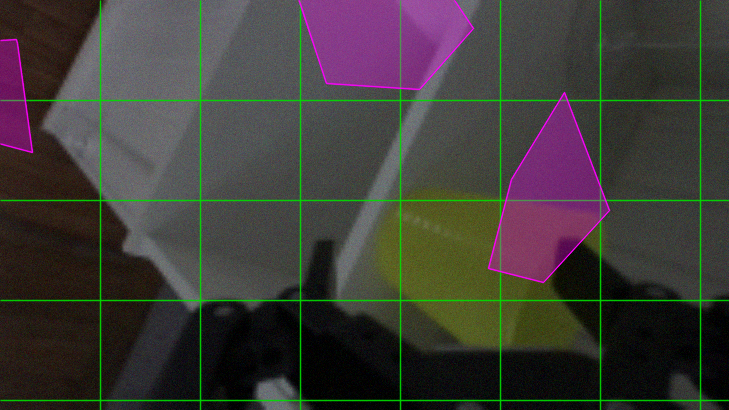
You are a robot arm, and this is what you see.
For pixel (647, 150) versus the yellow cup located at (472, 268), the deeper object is pixel (647, 150).
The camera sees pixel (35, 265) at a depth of 42.0 inches.
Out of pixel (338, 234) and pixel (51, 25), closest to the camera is pixel (338, 234).
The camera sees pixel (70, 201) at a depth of 42.5 inches.
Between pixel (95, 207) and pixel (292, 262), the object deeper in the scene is pixel (95, 207).
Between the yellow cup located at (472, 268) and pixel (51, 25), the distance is 46.5 inches.
